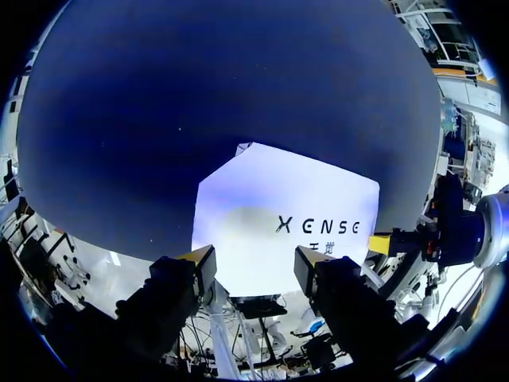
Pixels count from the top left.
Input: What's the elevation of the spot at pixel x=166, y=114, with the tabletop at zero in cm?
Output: 0.0
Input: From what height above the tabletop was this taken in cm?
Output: 17.7
